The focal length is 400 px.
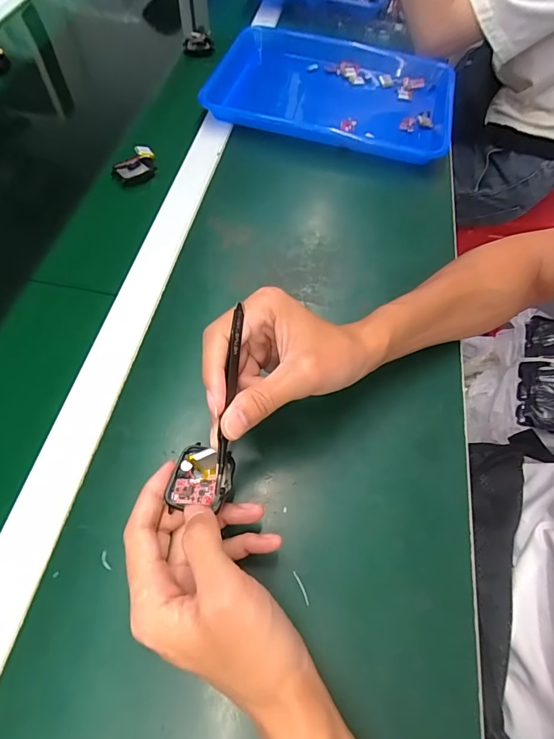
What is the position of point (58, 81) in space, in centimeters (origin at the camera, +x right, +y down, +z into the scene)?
(-98.6, -130.1, 181.0)

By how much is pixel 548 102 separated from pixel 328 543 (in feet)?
2.810

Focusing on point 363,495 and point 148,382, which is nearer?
point 363,495

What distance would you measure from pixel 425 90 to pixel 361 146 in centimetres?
19.8

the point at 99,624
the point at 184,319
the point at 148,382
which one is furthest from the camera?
the point at 184,319

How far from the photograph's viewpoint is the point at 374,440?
1.114 ft

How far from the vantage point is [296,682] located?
0.635ft

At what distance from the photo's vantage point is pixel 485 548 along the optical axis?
38.0 centimetres

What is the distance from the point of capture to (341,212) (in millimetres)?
483

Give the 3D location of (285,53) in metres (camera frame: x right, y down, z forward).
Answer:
(0.014, -0.494, 0.628)

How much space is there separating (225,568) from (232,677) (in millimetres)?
50

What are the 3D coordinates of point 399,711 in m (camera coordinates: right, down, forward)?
(0.076, 0.214, 0.251)

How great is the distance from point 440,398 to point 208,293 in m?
0.240

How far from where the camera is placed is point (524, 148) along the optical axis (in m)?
0.767

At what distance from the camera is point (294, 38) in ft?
2.052

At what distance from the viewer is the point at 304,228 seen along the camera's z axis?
18.02 inches

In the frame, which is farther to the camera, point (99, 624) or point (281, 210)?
point (281, 210)

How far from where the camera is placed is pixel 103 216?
488 millimetres

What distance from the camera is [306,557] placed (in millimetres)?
290

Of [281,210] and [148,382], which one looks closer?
[148,382]

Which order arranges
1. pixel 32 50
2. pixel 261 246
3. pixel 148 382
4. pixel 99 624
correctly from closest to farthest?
pixel 99 624
pixel 148 382
pixel 261 246
pixel 32 50

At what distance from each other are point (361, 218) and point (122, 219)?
0.955 ft

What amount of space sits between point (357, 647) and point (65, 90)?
2.450 meters
